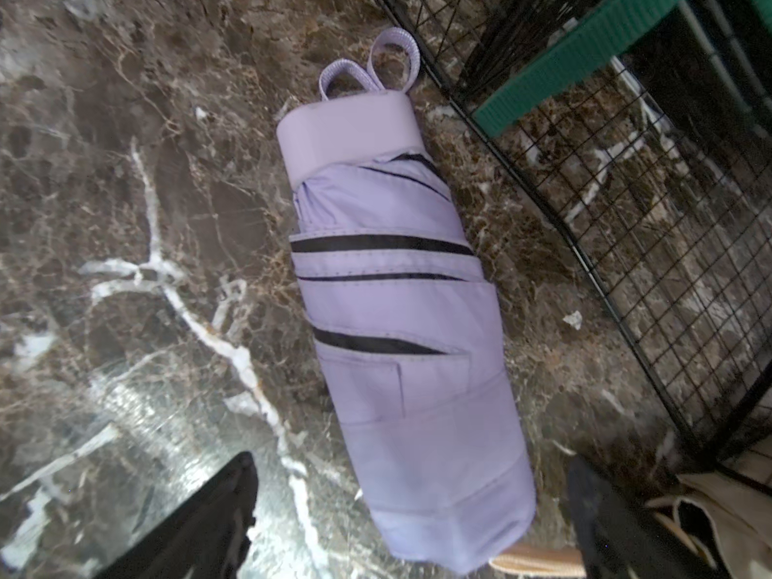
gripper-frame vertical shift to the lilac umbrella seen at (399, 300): up by 3.5 centimetres
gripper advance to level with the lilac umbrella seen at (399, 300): 3.2 centimetres
